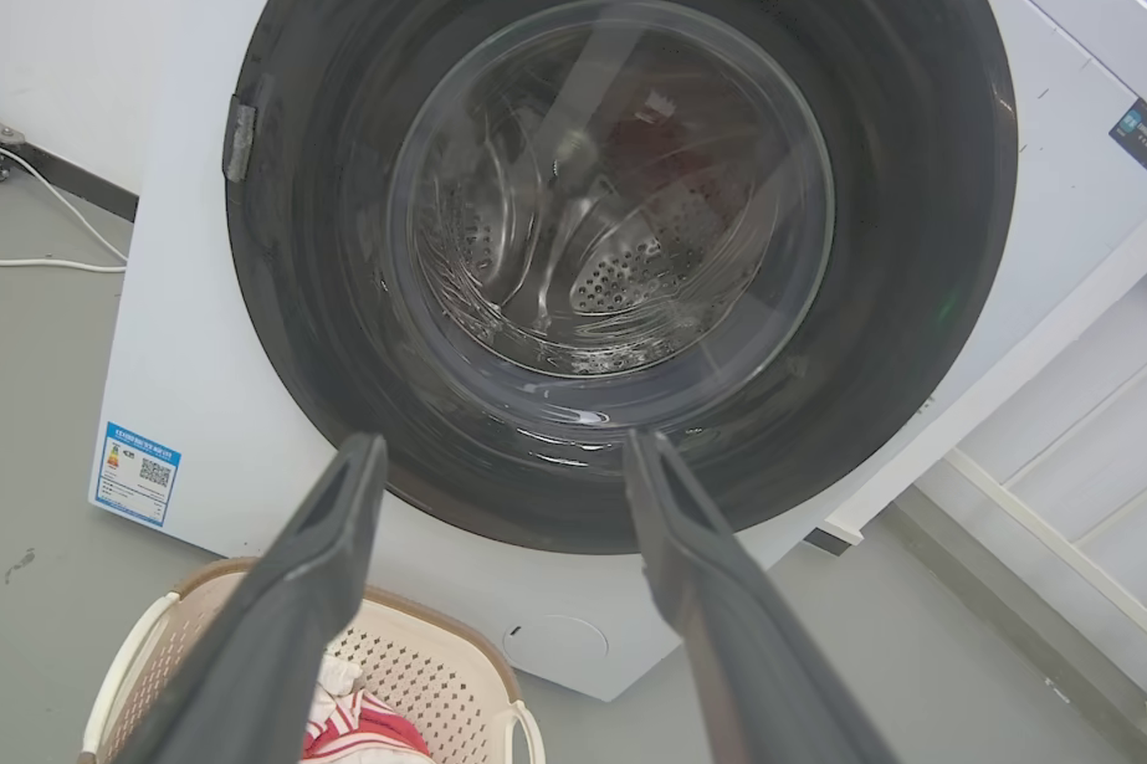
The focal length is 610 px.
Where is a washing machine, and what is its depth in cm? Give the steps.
Position in the image: (552, 214)
Opposite edges: (114, 341), (1013, 341)
Apparent size = 1013 - 114 = 899 px
Physical size ≈ 69.5 cm
Depth = focal length * physical size / apparent size = 610 * 69.5 / 899 = 47.2 cm
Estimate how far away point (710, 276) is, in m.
0.460
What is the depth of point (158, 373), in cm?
51.0
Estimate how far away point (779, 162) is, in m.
0.393
